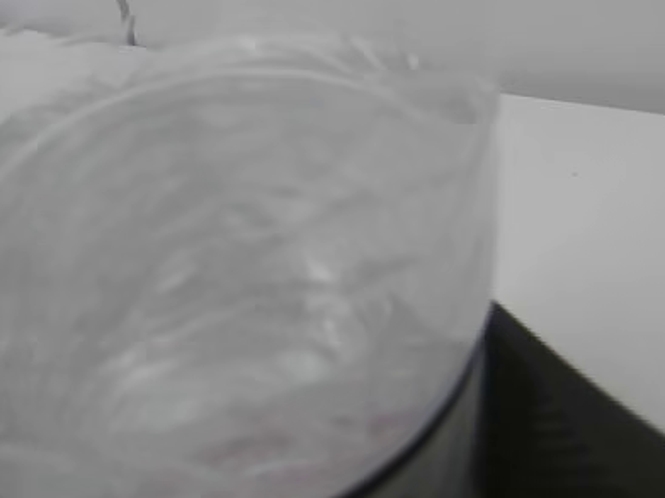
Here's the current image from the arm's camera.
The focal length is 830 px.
Could you check which is nearer to the camera, the spot at [516, 296] or the spot at [504, 85]? The spot at [516, 296]
Please report the distance between the lens and the spot at [495, 265]. Report lengths in cm. 29.3 cm
The spot at [567, 398] or the spot at [521, 182], which one's closer? The spot at [567, 398]
